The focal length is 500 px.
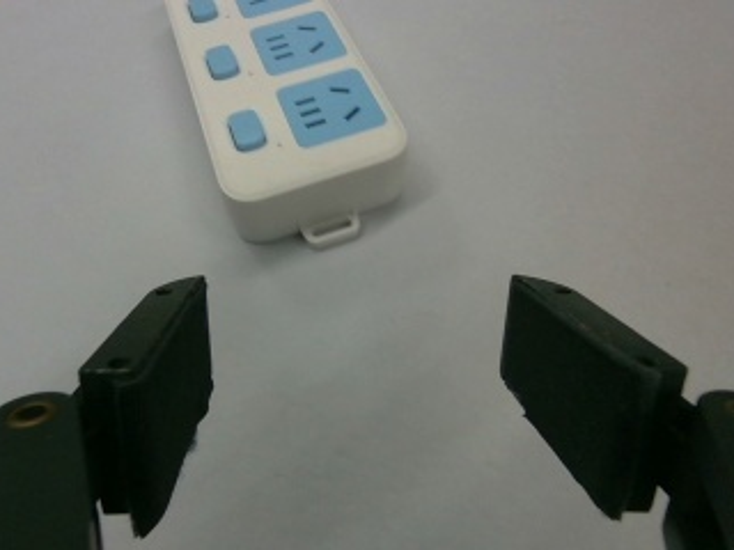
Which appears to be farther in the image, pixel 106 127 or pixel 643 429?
pixel 106 127

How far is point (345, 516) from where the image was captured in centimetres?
14.5

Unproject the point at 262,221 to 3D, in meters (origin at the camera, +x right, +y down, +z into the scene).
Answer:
(-0.038, -0.019, 0.177)

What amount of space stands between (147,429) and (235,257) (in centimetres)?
12.8

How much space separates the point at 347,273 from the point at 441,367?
48 mm

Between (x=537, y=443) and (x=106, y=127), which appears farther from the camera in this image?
(x=106, y=127)

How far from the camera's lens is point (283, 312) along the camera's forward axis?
0.583ft

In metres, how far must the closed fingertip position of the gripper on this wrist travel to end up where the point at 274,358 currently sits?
0.066

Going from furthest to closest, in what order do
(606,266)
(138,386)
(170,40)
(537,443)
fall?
(170,40) > (606,266) > (537,443) > (138,386)

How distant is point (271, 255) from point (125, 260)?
0.059m

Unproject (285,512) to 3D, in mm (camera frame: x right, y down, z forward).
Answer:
(-24, 70, 145)

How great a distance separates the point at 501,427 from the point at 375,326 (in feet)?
0.169

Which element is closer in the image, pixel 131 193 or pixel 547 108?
pixel 131 193

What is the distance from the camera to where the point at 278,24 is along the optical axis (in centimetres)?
21.3

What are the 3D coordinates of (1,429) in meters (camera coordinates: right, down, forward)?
(-0.047, 0.020, 0.059)

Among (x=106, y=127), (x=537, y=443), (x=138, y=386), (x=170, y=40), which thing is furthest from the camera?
(x=170, y=40)

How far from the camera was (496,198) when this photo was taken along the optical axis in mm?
205

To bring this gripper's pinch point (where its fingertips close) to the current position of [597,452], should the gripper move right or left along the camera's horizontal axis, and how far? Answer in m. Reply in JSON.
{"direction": "right", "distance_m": 0.036}

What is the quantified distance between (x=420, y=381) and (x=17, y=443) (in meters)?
0.126

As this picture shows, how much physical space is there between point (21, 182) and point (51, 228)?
3.4 cm

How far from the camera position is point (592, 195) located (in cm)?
20.6

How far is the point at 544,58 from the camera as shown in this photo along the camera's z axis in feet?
0.816

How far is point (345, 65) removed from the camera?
19.9 cm

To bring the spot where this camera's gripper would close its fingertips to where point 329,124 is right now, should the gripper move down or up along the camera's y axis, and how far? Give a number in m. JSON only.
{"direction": "up", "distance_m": 0.063}

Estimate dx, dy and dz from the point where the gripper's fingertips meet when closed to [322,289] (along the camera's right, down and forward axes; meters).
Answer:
(-0.015, -0.002, 0.069)

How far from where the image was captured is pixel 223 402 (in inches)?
6.33

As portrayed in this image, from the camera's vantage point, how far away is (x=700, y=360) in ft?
0.566
